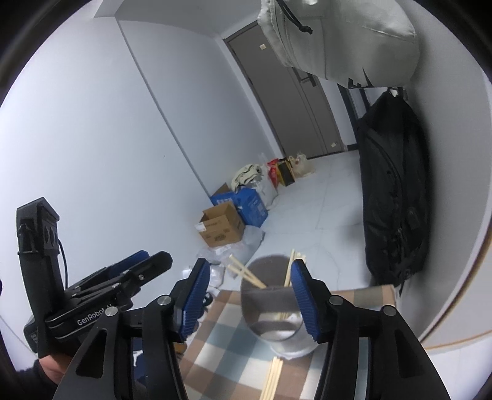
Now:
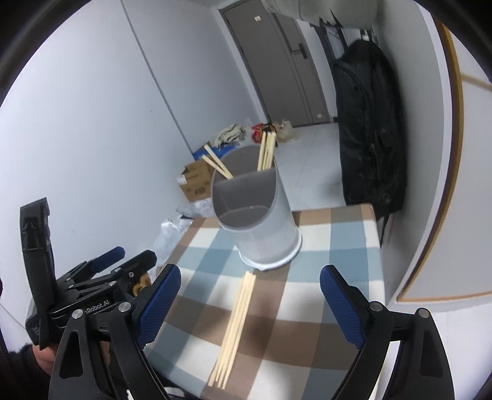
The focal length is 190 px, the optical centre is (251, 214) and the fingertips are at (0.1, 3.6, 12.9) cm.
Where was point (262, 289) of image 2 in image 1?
[289, 375]
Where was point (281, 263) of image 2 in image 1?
[304, 353]
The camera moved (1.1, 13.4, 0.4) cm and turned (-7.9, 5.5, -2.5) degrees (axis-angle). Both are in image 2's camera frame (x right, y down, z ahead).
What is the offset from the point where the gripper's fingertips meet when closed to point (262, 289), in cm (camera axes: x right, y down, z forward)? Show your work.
Same point in image 1: (289, 375)
Lens distortion: too large to triangulate
Depth by eye ~ 28.2 cm
Right of the camera ~ 1.8 cm
Down from the camera ~ 11.9 cm
Offset = (right, down, depth) - fingertips = (1.8, 11.9, 28.2) - (0.1, 3.6, 12.9) = (1.7, 8.3, 15.3) cm
If I closed now, would that point be between the fingertips? no
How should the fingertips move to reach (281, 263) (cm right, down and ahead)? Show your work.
Same point in image 1: (304, 353)
Lens distortion: too large to triangulate
Depth by eye ~ 29.3 cm
Right of the camera ~ 4.8 cm
Down from the camera ~ 7.9 cm
Offset = (right, down, depth) - fingertips = (4.8, 7.9, 29.3) - (0.1, 3.6, 12.9) = (4.7, 4.3, 16.4) cm
If I closed now, would that point be between the fingertips? no
